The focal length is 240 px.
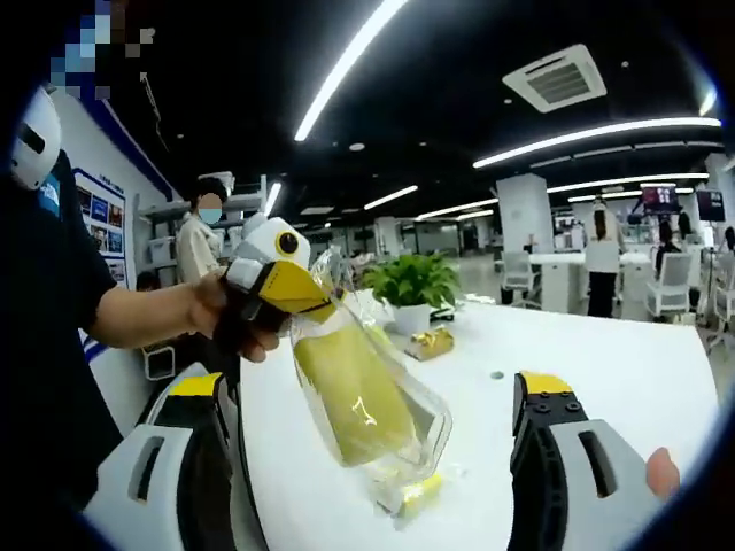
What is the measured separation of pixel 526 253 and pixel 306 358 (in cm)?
340.2

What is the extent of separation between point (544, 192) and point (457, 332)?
556.3cm

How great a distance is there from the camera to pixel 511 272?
2973 mm

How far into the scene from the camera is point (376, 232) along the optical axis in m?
5.47

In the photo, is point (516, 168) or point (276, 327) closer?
point (276, 327)

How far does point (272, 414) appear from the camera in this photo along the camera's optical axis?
47.2 cm

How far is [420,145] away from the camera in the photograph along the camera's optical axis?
342.6cm

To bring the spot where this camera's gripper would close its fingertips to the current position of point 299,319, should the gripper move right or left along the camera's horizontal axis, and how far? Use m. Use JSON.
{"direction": "left", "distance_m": 0.051}

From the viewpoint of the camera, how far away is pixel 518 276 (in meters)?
2.88

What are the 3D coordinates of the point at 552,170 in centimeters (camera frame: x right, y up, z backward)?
(419.5, 232.0, -401.7)

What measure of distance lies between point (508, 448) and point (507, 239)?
5.58 metres

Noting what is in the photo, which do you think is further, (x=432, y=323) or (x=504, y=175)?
(x=504, y=175)

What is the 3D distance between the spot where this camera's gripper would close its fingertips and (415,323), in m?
0.78

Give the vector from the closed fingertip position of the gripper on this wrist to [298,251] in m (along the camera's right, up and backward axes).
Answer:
(-0.086, 0.076, -0.119)

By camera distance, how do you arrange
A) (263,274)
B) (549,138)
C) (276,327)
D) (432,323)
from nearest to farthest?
(263,274)
(276,327)
(432,323)
(549,138)

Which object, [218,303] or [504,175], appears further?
[504,175]

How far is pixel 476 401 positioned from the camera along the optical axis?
44.6 centimetres

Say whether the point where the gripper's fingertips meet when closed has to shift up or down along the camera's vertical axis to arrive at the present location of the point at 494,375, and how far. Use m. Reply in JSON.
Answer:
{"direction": "down", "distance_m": 0.214}

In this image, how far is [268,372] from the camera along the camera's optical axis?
2.302 ft

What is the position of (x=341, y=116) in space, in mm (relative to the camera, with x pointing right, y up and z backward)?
(-347, 1935, -2568)

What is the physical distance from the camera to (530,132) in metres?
2.63

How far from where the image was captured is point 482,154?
3.60m

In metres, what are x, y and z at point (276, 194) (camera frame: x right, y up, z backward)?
(-1.941, 1.608, -4.618)

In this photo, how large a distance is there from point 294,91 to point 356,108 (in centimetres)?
81.9

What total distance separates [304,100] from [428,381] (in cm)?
278.5

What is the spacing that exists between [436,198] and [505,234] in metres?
1.87

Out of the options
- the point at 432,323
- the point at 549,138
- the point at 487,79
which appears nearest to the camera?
the point at 432,323
